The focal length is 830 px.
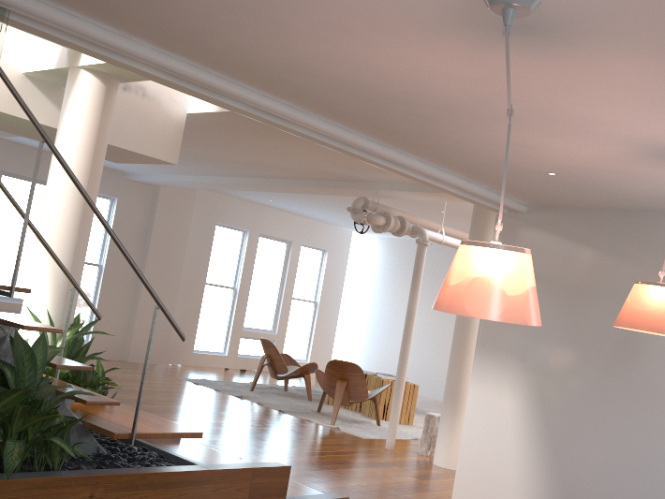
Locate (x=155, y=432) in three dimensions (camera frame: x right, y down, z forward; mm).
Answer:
(-925, 956, 4323)

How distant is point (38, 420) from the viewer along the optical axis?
3.69 meters

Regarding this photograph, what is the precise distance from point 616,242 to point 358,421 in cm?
493

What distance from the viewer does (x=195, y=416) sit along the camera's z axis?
8401 millimetres

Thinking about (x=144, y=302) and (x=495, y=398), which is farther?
(x=144, y=302)

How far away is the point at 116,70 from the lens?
5.24 meters

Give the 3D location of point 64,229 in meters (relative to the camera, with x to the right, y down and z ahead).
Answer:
(-1.70, -0.12, 5.24)

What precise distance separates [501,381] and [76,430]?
3279 mm

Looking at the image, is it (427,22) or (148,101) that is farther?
(148,101)

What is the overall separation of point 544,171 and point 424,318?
1029 centimetres

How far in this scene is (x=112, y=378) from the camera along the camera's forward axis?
33.2ft

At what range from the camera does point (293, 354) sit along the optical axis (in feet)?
49.7

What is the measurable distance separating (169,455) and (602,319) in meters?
3.12

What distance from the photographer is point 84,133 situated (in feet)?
17.3

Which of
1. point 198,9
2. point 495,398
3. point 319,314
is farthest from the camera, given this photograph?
point 319,314

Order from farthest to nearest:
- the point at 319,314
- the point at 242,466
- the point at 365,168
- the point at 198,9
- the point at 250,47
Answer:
the point at 319,314
the point at 365,168
the point at 242,466
the point at 250,47
the point at 198,9

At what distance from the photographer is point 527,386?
613 centimetres

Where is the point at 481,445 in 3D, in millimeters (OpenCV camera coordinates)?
(1124, 1473, 6295)

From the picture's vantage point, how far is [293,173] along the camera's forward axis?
364 inches

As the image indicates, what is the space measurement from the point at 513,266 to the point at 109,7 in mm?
1866

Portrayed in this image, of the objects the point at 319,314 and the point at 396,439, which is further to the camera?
the point at 319,314

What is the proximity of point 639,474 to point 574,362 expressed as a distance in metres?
0.85

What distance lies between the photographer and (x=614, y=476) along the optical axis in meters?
5.63
